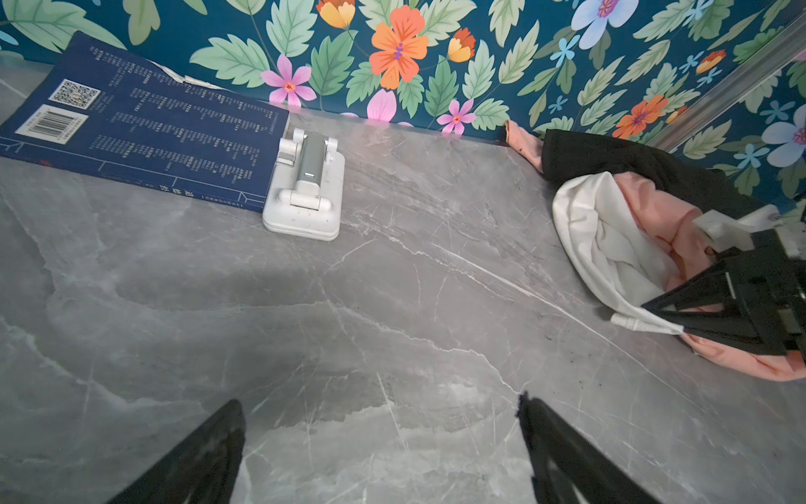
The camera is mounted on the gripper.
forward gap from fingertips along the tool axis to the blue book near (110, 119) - 20.2 centimeters
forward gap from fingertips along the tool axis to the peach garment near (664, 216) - 25.2 centimeters
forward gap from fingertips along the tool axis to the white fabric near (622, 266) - 22.8 centimeters
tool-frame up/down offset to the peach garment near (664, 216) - down: 2.2 centimeters
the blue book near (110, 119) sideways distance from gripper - left: 22.9 centimeters
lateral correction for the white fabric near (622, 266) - right
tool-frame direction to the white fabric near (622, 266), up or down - down
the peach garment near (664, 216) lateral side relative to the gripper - right
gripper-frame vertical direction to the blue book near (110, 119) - up
